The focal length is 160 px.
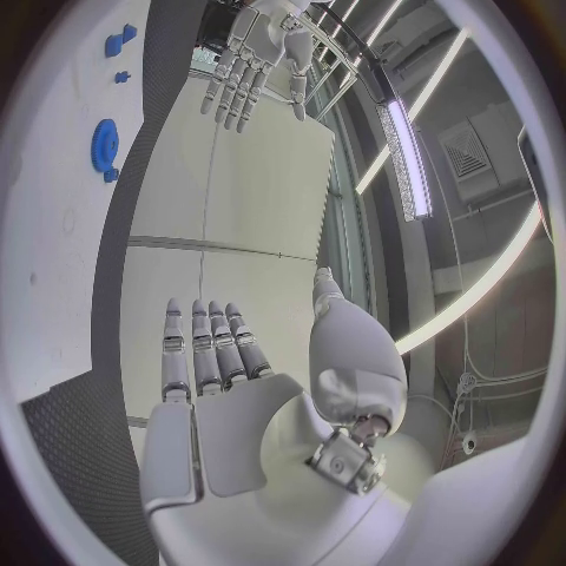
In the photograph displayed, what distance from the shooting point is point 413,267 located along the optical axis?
5.505 feet

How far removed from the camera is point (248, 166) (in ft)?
2.920

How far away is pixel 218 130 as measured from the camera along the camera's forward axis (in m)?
0.761

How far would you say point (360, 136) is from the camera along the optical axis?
192.9cm

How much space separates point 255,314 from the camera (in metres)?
0.941

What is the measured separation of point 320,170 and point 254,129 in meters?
0.580

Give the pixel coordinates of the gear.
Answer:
(104, 144)

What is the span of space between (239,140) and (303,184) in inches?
20.38

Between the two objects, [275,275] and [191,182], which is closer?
[191,182]

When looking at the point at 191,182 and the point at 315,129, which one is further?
the point at 315,129

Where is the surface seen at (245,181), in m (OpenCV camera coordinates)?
(-0.199, -0.506, 0.902)

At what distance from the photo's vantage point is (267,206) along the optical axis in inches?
39.08

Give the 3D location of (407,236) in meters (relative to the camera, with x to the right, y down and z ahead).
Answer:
(1.761, -0.503, 1.701)

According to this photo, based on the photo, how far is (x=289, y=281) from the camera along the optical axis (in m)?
1.076

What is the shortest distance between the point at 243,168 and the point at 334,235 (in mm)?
1548

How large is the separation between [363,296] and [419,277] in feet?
2.680

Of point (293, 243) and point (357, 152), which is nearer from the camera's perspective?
point (293, 243)

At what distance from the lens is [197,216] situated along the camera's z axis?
81.3cm
